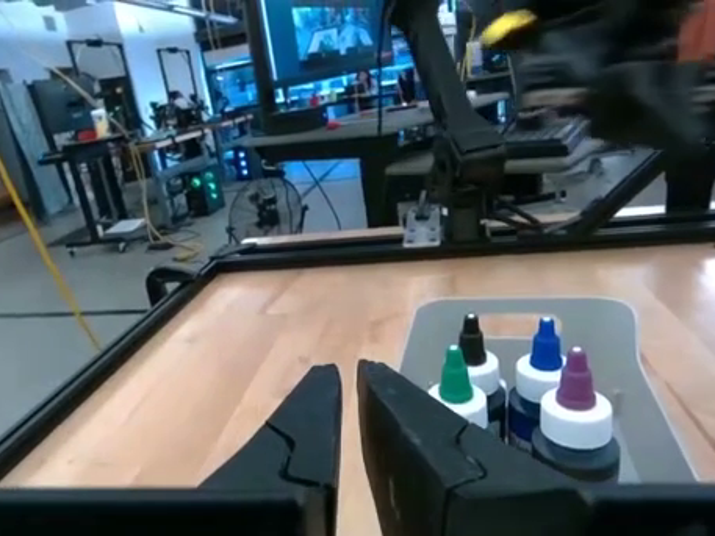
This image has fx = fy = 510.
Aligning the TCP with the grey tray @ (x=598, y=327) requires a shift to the right.
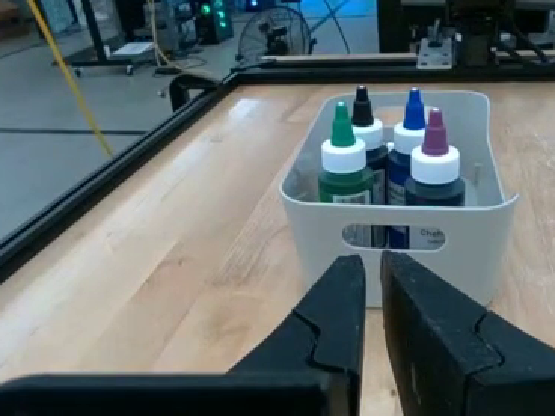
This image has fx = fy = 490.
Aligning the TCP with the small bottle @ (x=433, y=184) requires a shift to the right.
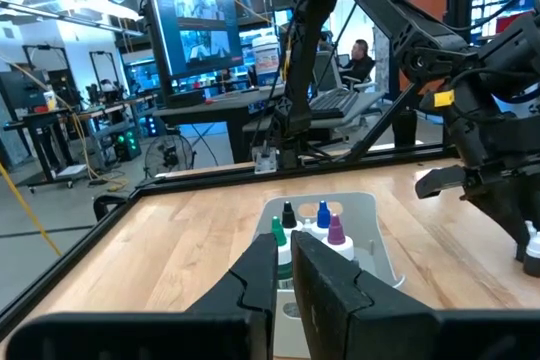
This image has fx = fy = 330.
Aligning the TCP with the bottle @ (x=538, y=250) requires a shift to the right.
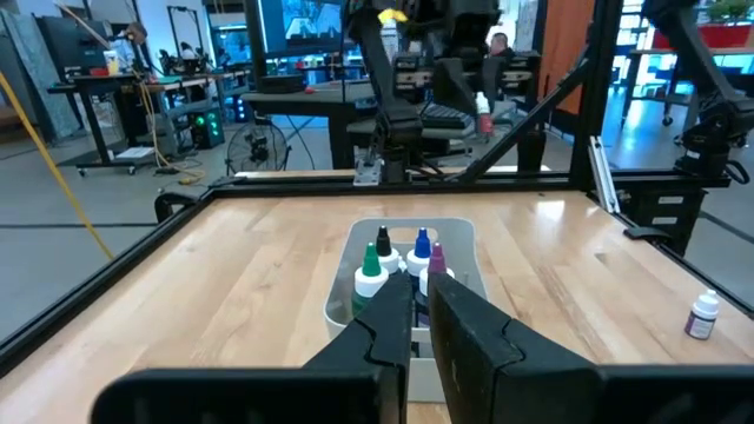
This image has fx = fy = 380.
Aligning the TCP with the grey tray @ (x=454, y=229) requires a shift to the right.
